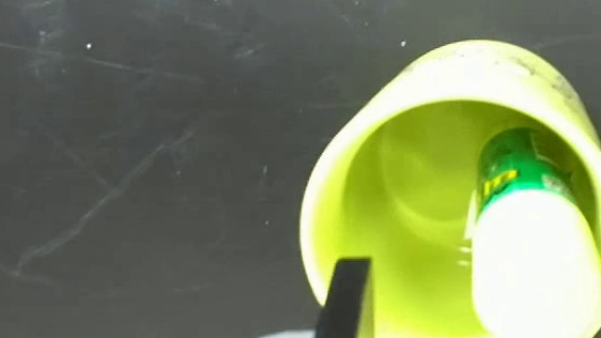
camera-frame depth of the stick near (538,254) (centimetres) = 18.0
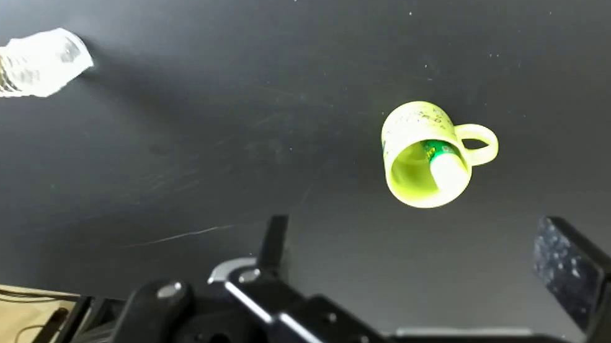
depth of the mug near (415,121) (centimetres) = 47.9
